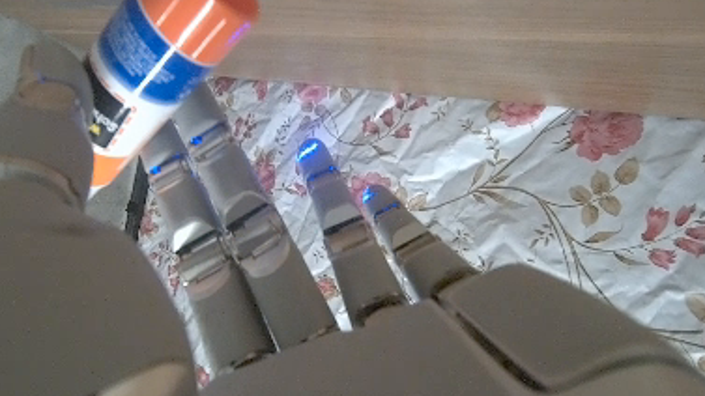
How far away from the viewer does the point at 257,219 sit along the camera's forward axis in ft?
0.389

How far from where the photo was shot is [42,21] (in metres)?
0.625

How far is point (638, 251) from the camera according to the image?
0.426 m

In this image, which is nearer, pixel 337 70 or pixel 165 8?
pixel 165 8

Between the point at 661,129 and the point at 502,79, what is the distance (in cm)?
15.5

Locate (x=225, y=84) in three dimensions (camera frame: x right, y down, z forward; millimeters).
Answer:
(-228, -182, 730)

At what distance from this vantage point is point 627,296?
421mm

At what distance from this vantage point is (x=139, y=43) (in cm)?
9.9

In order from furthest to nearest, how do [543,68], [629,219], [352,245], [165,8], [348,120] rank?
[348,120] → [629,219] → [543,68] → [352,245] → [165,8]

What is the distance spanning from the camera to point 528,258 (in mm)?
468

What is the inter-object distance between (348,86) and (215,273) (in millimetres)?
511

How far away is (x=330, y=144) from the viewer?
61.5 cm

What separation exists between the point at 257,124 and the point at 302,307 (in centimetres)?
61.2

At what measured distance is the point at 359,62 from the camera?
0.480 metres

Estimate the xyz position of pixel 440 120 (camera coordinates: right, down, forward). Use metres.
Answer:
(0.105, -0.086, 0.542)

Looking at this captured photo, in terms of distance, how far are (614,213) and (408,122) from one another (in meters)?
0.243

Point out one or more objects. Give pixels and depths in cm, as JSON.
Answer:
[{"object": "glue stick", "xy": [156, 51], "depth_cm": 9.9}]

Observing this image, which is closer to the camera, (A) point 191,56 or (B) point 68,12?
(A) point 191,56
